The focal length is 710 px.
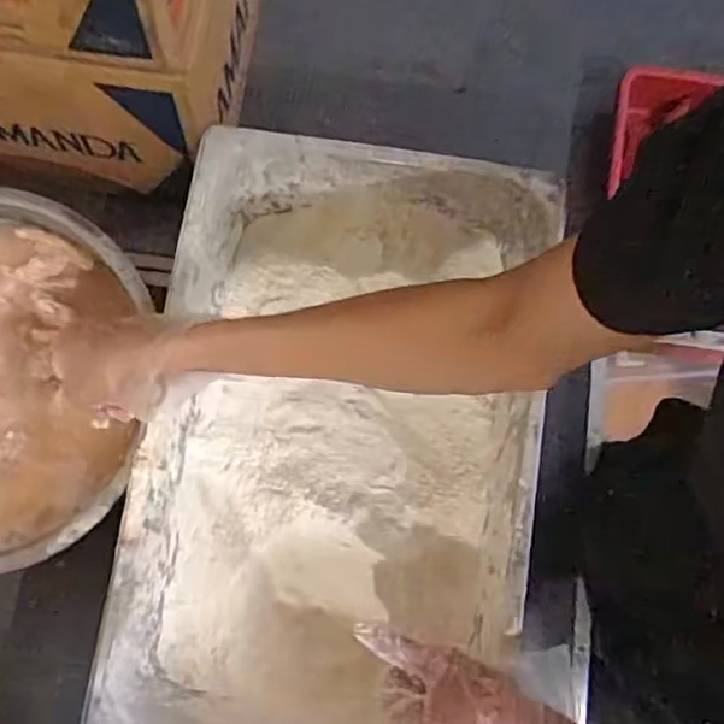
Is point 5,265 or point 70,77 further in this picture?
point 5,265

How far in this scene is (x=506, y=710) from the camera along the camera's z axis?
1.661 ft

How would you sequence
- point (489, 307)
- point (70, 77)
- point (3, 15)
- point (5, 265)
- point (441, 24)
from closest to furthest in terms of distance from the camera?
point (489, 307) → point (3, 15) → point (70, 77) → point (5, 265) → point (441, 24)

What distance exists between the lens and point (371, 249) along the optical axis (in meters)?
0.699

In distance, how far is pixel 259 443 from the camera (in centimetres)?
70.6

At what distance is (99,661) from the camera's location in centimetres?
53.2

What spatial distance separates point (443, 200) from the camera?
0.684 m

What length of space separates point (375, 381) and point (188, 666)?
348 millimetres

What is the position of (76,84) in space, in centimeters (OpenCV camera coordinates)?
(-23.4, -22.6, 58.0)

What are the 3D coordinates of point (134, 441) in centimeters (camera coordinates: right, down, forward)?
(-19.7, 6.9, 60.2)

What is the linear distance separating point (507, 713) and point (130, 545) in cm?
31.4

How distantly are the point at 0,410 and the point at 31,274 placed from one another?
128 mm

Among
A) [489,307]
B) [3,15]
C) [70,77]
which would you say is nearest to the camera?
[489,307]

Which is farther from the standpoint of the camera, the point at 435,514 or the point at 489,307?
the point at 435,514

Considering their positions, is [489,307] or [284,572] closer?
[489,307]

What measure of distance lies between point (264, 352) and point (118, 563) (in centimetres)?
21.2

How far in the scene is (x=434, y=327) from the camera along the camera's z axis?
48.3cm

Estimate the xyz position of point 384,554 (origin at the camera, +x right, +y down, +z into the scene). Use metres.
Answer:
(0.021, 0.181, 0.663)

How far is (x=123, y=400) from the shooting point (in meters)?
0.522

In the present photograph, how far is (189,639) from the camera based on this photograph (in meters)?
0.656

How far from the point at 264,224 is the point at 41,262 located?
0.738 feet

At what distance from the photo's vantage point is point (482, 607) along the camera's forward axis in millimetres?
606

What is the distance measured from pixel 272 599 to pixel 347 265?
33.6 cm
